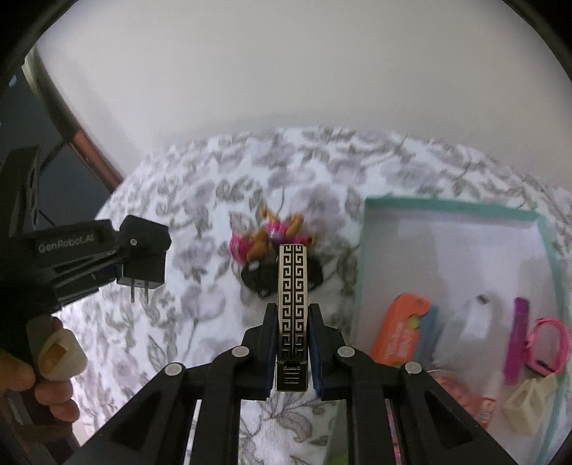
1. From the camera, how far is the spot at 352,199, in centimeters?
I'd estimate 23.6 centimeters.
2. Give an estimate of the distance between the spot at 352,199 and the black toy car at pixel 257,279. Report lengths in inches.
It comes to 5.4 inches.
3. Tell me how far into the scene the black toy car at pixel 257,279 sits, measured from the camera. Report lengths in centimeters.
19.1 centimeters.
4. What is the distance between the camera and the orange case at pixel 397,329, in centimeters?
The camera is 13.6 centimeters from the orange case at pixel 397,329.
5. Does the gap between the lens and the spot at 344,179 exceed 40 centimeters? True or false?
False
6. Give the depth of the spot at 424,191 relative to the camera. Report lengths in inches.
8.5 inches or so.
